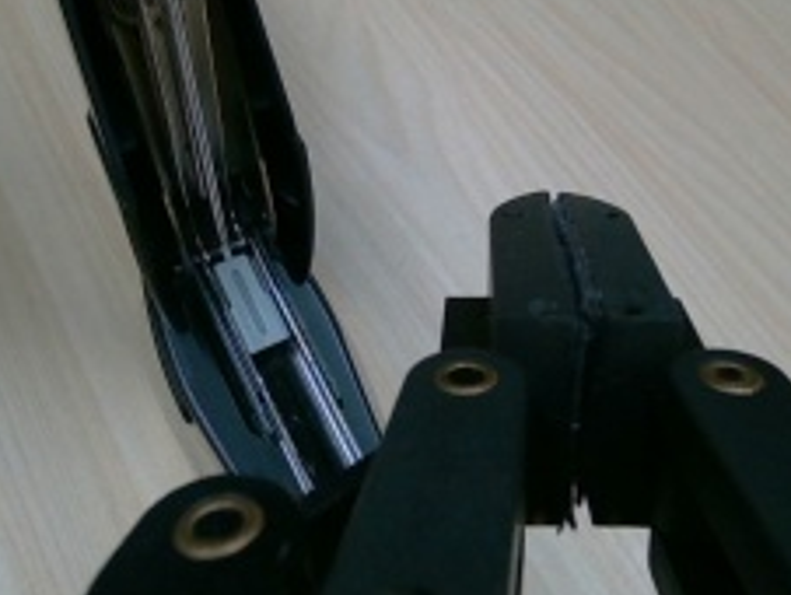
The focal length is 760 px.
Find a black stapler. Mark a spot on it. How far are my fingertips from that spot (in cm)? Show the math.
Where the fingertips would meet: at (545, 254), depth ≈ 11.2 cm
Black stapler: at (190, 110), depth ≈ 18.9 cm
Forward = object depth - fingertip depth = 18.9 - 11.2 = 7.7 cm
Right of the fingertips ≈ -8.2 cm
Down from the fingertips ≈ -3.1 cm
Straight-line distance = √(forward² + right² + down²) = √(7.7² + (-8.2)² + (-3.1)²) = 11.7 cm
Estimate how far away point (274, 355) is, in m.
0.211
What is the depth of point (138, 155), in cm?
19.4
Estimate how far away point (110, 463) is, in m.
0.223
